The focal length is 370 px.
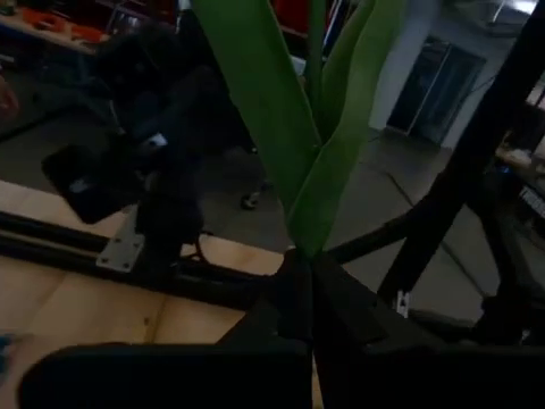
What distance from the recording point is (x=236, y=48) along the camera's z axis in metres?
0.084

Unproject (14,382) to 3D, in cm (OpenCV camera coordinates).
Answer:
(-26.3, 18.1, 37.4)

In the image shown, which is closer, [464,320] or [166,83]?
[166,83]

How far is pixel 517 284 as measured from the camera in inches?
23.59

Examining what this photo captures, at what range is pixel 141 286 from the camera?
0.546 m

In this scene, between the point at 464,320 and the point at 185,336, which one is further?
the point at 464,320

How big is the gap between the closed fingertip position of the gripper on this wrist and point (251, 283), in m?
0.485

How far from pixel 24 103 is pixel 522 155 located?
5845mm

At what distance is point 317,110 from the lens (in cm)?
9.4

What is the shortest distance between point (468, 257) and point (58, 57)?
4.050 meters

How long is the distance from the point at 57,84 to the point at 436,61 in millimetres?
5006

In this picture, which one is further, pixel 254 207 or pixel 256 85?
pixel 254 207

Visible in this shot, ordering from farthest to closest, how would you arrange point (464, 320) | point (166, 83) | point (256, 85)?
point (464, 320), point (166, 83), point (256, 85)

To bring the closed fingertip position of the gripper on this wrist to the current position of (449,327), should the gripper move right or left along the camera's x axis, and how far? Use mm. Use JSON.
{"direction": "right", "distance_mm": 313}

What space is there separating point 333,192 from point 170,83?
230 millimetres

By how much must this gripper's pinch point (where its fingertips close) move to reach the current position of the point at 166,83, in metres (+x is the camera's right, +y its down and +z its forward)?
(-0.095, -0.114, 0.179)

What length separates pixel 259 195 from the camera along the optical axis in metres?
2.826

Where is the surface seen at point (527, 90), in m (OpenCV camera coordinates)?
(0.306, -0.137, 0.432)

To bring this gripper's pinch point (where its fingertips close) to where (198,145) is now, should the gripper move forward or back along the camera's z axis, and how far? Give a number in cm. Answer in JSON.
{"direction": "forward", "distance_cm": 14.9}

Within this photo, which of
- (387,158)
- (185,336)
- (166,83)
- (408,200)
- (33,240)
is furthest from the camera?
(387,158)

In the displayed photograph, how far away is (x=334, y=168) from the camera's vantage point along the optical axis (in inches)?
3.78

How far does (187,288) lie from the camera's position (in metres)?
0.558

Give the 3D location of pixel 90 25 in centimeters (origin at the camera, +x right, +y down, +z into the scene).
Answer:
(-129.1, -126.7, 262.0)

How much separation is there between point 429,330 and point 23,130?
10.021 feet

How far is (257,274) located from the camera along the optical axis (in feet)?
2.036

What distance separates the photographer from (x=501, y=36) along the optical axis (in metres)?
5.182

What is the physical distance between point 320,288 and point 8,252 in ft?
1.902
